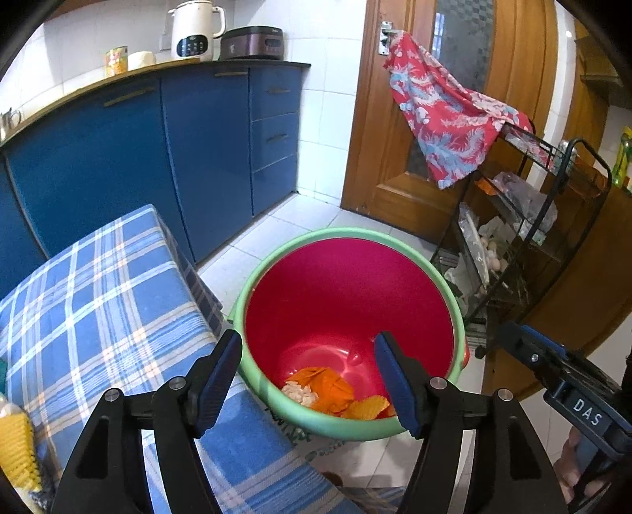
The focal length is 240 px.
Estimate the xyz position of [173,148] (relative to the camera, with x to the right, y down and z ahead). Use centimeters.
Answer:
(-42.2, -37.4, 59.5)

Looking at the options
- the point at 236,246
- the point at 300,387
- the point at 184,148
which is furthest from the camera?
the point at 236,246

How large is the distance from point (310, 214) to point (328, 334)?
95.8 centimetres

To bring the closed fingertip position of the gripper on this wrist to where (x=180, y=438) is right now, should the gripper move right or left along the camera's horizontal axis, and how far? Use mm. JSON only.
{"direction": "left", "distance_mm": 35}

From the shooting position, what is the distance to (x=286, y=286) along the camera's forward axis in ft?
1.04

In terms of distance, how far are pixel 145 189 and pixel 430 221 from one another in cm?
122.6

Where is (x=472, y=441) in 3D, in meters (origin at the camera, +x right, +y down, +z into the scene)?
(0.526, 0.555, 0.511)

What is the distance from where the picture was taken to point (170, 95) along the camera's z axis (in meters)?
0.48

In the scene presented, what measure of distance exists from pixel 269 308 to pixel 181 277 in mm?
119

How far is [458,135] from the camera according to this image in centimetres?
57.4

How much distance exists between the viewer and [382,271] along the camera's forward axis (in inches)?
13.06

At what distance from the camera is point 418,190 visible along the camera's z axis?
1.06m

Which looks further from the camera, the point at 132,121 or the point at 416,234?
the point at 416,234

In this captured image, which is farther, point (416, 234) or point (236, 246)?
point (416, 234)

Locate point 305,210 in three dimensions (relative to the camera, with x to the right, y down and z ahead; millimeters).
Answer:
(-29, -330, 1322)

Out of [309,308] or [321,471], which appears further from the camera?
[321,471]

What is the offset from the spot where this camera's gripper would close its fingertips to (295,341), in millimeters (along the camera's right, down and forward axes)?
(-27, 97, 303)

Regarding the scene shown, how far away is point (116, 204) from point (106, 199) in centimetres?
4.0

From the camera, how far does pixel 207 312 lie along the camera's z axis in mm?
542

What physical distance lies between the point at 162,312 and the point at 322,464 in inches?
23.73

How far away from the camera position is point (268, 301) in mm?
296

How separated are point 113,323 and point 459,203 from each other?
101.4cm

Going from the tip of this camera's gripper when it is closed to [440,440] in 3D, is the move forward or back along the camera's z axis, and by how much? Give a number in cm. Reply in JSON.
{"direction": "back", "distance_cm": 8.4}

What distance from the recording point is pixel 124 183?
1.627ft

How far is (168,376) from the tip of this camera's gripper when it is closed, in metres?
0.12

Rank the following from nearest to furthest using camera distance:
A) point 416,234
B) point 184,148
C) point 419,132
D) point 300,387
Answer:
point 300,387 → point 184,148 → point 419,132 → point 416,234

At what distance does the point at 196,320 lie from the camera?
0.630ft
